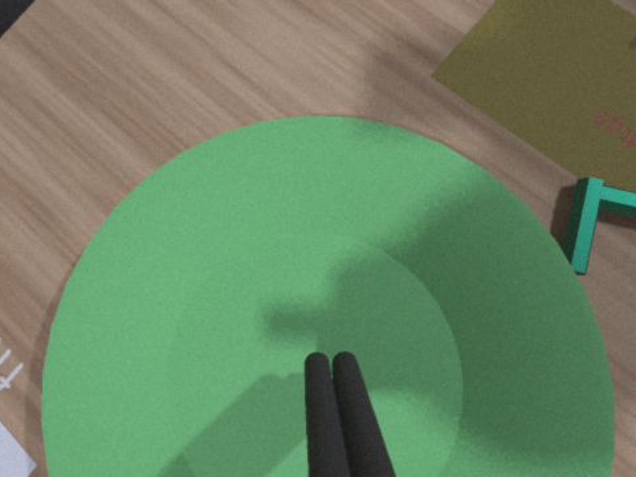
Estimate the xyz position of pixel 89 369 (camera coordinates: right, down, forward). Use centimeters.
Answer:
(-8.0, 4.6, 15.3)

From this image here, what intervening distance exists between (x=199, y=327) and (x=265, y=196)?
0.05 metres

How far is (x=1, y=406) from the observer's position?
0.17 metres

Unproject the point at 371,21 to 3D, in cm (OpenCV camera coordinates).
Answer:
(2.1, -8.7, 18.2)

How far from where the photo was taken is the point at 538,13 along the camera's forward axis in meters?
0.18

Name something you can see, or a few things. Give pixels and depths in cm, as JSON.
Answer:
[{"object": "plate", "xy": [327, 274], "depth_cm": 16.2}, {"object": "hex key", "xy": [628, 206], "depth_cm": 15.6}]

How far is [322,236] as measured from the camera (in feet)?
0.54

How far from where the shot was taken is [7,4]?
483 millimetres

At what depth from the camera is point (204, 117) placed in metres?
0.18

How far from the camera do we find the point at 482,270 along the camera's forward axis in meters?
0.15

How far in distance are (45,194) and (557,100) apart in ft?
0.67

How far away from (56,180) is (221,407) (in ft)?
0.38

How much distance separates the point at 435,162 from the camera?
0.15m

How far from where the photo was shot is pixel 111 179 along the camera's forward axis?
0.587 feet
